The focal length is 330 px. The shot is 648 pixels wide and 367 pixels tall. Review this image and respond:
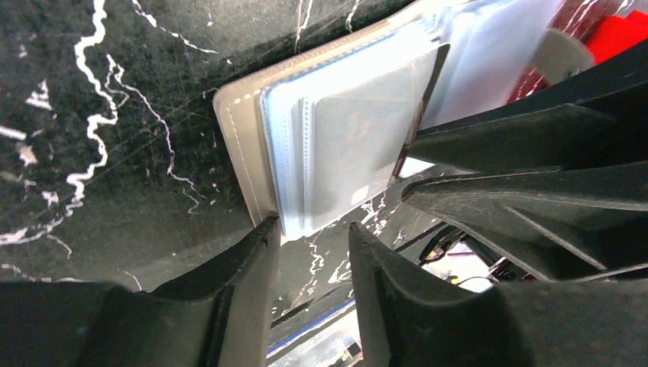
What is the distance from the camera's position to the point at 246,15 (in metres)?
0.079

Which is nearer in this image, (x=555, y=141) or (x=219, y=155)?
(x=219, y=155)

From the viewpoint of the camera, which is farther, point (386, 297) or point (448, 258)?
point (448, 258)

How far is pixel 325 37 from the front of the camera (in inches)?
3.84

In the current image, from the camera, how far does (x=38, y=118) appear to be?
0.070 meters

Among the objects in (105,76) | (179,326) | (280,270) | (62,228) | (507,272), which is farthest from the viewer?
(507,272)

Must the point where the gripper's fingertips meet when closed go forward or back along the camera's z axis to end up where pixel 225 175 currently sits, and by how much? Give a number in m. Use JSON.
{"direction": "back", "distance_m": 0.034}

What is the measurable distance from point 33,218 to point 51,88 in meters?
0.039

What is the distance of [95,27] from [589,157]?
185mm

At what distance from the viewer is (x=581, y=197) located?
0.353ft

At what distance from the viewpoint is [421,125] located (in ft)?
0.476

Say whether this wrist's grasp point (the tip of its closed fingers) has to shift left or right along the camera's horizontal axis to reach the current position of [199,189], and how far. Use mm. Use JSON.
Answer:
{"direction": "left", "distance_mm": 39}

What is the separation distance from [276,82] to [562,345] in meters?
0.080

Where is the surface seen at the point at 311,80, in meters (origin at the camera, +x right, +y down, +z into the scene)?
(-0.002, -0.029, 0.090)

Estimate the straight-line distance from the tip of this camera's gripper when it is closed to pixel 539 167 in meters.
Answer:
0.112

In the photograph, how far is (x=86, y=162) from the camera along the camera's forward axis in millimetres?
83

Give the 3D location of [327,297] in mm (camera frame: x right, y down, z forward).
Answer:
(9, 109, 326)

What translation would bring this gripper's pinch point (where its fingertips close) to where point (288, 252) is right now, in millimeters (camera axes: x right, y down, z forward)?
(-15, 21, 47)

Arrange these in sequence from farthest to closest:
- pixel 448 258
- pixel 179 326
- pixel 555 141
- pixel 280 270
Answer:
1. pixel 448 258
2. pixel 280 270
3. pixel 555 141
4. pixel 179 326

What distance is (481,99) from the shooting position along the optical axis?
15.8 centimetres

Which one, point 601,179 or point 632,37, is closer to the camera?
point 601,179

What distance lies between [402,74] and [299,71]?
36mm

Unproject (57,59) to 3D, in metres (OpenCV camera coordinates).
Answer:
(-0.051, -0.025, 0.064)

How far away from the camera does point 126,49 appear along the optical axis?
0.070 m

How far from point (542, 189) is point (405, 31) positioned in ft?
0.237

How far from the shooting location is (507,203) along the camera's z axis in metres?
0.127

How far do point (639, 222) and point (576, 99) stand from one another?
0.164 ft
